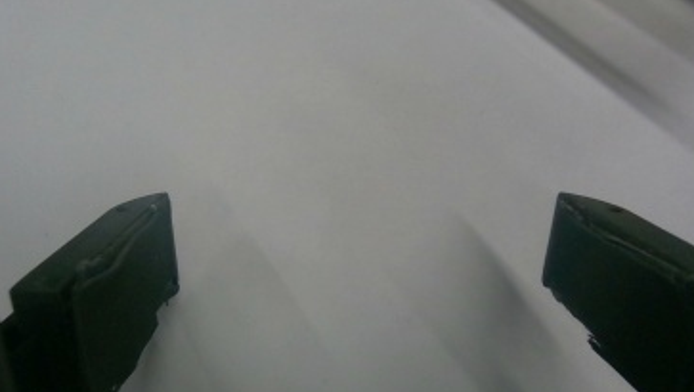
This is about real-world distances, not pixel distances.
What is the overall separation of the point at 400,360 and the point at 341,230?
3.8 centimetres

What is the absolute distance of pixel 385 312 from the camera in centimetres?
11.4

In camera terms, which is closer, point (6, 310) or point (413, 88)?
point (6, 310)

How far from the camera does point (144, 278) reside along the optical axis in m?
0.075

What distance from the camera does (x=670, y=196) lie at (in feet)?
0.454

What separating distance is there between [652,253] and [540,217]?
6.3 cm

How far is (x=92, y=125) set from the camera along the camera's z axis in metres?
0.125

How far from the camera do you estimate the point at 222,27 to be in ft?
0.483

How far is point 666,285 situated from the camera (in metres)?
0.064

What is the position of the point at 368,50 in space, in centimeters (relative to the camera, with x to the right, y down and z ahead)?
(0.7, -5.3, 15.0)

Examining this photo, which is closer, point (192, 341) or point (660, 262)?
point (660, 262)

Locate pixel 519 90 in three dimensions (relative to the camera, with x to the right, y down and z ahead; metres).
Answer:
(0.061, -0.037, 0.149)

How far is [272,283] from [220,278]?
0.014 m

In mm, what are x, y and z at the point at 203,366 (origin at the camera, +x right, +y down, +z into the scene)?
(-36, 43, 103)

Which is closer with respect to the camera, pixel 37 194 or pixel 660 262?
pixel 660 262

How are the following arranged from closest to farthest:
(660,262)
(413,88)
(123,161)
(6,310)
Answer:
(660,262) < (6,310) < (123,161) < (413,88)

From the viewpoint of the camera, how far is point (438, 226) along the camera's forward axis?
12.5 cm

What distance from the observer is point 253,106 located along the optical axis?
0.135 m

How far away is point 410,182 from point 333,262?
3.5 cm

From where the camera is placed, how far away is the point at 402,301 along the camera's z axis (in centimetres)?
11.6

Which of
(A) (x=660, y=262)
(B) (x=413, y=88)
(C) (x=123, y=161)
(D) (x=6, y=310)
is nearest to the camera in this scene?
(A) (x=660, y=262)

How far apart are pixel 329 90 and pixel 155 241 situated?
3.23 inches

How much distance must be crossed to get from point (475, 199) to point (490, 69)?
0.174 feet
